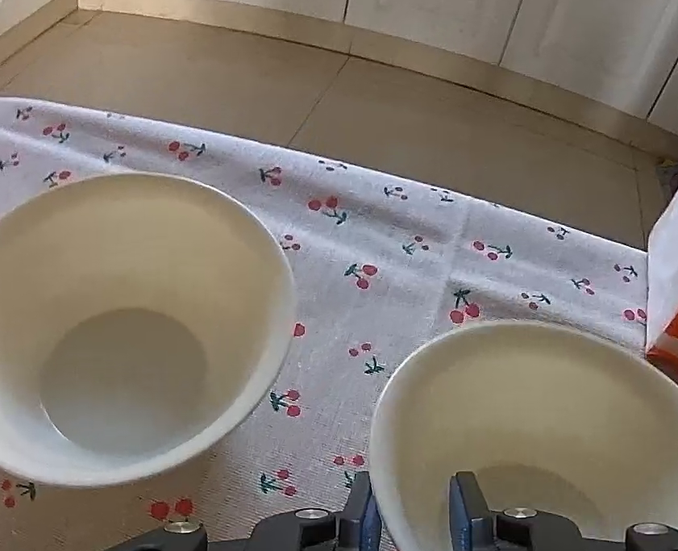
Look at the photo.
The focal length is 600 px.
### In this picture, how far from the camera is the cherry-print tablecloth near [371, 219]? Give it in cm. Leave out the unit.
25.2

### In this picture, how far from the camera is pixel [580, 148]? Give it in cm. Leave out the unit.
127.3

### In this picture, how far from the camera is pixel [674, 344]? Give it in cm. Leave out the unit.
21.1

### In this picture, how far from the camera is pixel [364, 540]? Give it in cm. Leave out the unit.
9.7

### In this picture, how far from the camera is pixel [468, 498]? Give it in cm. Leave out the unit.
11.3

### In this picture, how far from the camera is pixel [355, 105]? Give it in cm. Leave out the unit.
124.1

